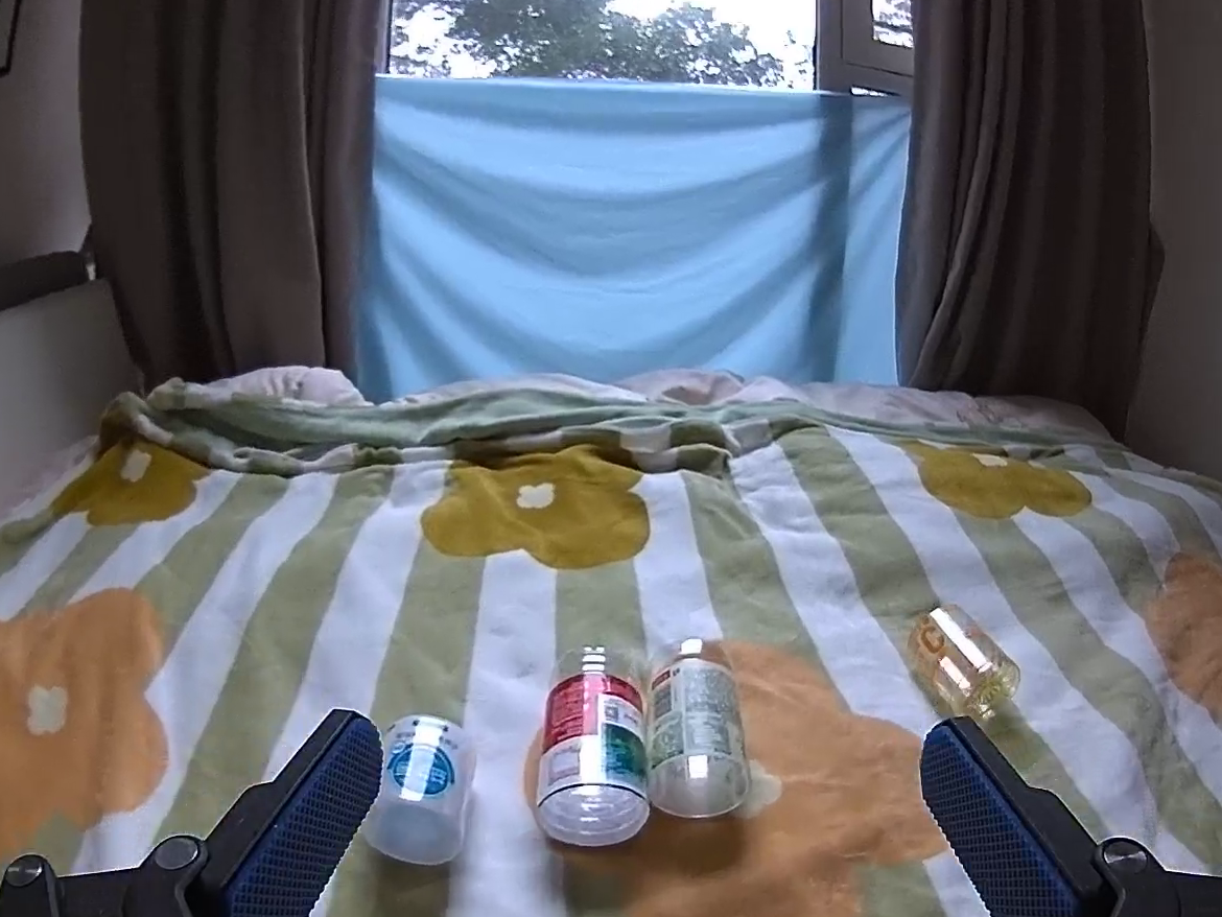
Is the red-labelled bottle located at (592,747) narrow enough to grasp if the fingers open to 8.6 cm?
yes
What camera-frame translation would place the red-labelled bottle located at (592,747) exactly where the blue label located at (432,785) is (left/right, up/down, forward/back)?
left 8.5 cm, down 1.7 cm and back 3.0 cm
